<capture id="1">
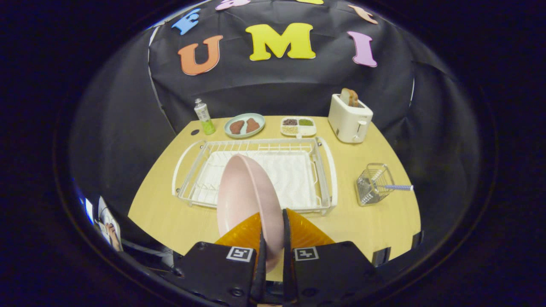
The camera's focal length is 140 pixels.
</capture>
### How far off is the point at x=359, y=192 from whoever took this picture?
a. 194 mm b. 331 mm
b.

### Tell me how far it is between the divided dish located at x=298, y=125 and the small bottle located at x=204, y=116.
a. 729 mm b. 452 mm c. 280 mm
b.

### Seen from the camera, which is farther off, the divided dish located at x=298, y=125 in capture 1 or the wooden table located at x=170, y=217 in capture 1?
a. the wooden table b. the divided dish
b.

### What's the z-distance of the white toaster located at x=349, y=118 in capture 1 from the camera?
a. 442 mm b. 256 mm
a.

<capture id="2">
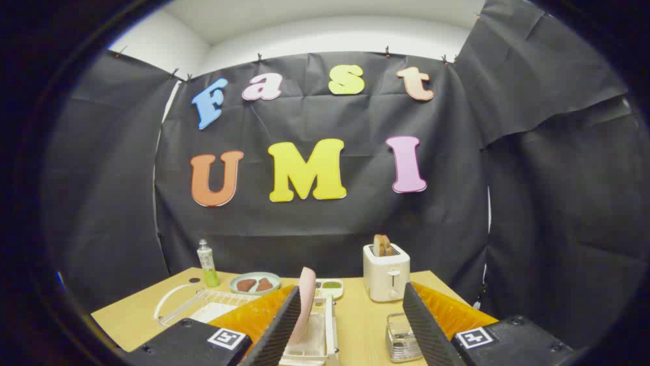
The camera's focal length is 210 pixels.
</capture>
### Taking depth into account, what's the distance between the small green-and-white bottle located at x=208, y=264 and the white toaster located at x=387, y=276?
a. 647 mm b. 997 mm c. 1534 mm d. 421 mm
a.

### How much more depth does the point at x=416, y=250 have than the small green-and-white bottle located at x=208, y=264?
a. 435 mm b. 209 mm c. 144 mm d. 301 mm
b.

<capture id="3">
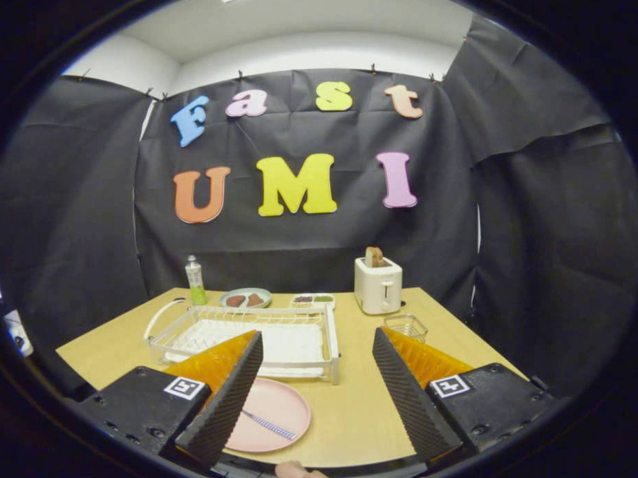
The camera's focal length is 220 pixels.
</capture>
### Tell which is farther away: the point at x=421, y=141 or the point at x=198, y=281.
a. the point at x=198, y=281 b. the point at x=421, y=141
b.

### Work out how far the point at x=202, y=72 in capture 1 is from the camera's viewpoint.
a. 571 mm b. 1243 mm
a.

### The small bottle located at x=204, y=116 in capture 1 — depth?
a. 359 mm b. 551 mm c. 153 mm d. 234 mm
b.

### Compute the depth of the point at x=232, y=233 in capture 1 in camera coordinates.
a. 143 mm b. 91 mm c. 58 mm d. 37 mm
b.

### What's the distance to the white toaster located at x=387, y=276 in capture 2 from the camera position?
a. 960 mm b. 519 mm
b.

